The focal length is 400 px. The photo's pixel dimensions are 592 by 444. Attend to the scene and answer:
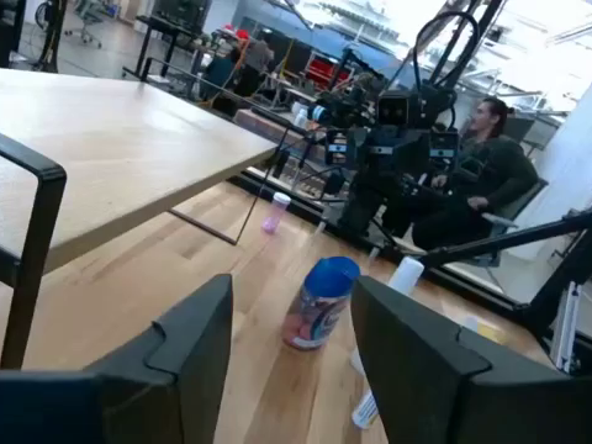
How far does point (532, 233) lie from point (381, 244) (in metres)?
0.24

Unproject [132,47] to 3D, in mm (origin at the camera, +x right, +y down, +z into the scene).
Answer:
(-2007, -2144, 4740)

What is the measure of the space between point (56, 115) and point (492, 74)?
4500 millimetres

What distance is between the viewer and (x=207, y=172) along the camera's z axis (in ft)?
0.93

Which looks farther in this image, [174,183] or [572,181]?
[572,181]

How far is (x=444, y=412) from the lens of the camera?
6.7cm

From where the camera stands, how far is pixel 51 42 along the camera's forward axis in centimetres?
376.2

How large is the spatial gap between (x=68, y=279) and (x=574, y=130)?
14.325 ft

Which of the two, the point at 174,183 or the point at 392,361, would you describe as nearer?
the point at 392,361

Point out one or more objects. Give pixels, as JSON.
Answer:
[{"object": "person", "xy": [477, 160]}]

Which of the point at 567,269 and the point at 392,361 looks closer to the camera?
the point at 392,361

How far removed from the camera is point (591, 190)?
3709 mm

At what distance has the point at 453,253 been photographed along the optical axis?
744 mm

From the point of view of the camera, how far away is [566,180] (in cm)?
375.6

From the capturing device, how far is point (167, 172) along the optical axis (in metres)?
0.25

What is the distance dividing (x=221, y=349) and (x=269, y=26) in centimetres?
426.3

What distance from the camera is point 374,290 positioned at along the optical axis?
9.6cm

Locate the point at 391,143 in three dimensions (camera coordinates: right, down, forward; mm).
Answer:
(138, -115, 599)
